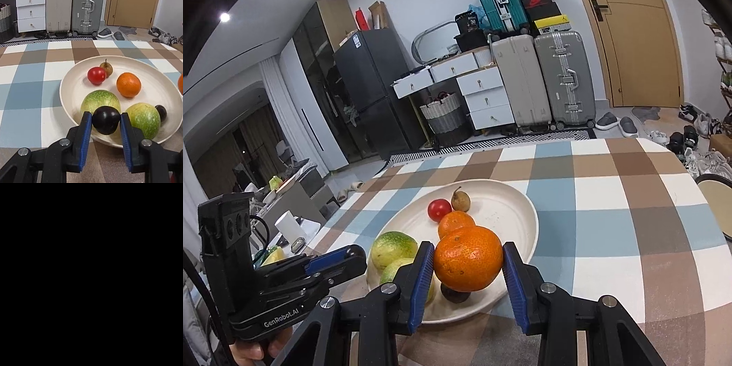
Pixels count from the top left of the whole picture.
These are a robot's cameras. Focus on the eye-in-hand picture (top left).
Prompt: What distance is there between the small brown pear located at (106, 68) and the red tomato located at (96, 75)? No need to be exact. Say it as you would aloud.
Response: thirty-one millimetres

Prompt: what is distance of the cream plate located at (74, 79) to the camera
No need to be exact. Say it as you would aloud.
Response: two hundred thirty-one millimetres

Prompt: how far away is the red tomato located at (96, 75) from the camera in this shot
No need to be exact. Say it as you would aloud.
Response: two hundred twenty-five millimetres

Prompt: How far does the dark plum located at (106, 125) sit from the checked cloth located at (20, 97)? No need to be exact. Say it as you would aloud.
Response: one hundred sixty-four millimetres

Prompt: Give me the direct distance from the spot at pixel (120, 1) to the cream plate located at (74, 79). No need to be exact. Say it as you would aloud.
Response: two thousand one hundred seventeen millimetres

